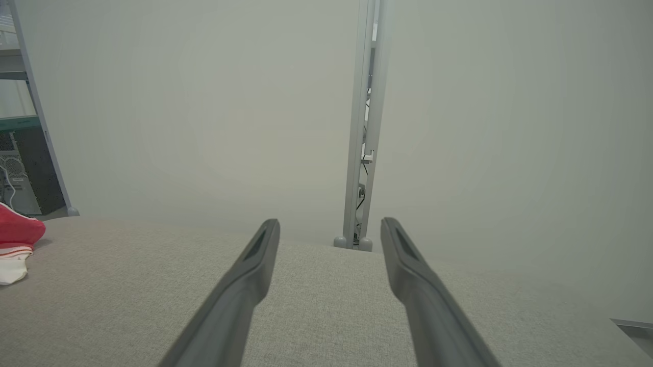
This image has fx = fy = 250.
> how far between pixel (529, 180) and pixel (487, 182)
Answer in cm. Number only.
9.7
> how far between pixel (93, 102) and pixel (497, 135)
Answer in cm. Number only.
110.5
> how far between pixel (574, 183) and pixel (494, 35)
Answer in cm. Number only.
40.6
> Pixel (494, 35) — depth, in cm? Number only.
53.4
> Find which of pixel (93, 102) and pixel (574, 183) lies farther from the camera.
pixel (93, 102)
> How far is pixel (529, 180) from me, looking through this camera, in cm? Number only.
61.4
